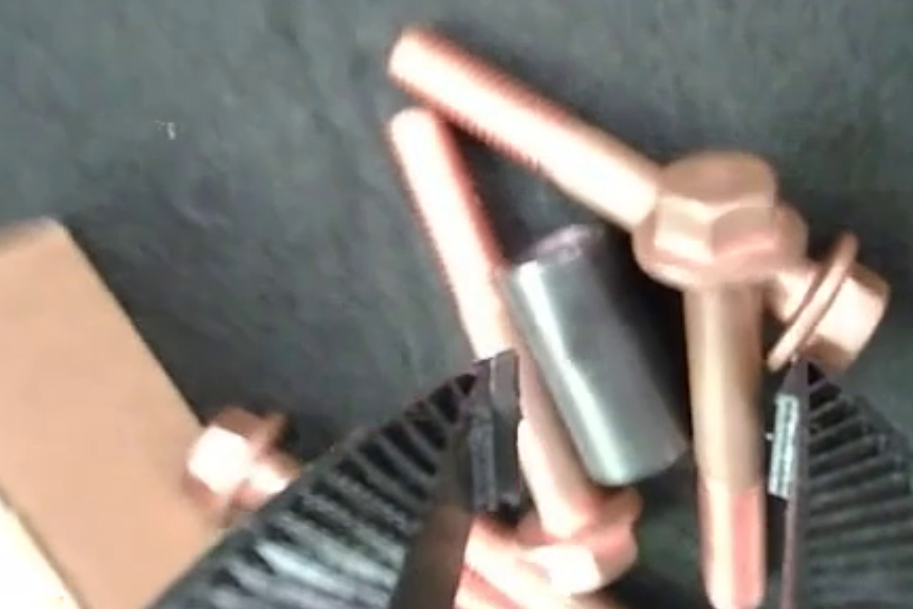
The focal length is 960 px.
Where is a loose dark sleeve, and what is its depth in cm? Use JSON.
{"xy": [592, 349], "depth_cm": 14.6}
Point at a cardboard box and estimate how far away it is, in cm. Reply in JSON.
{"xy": [24, 396], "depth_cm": 17.8}
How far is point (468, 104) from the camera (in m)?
0.146
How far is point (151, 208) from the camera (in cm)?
18.2
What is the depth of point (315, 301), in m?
0.180
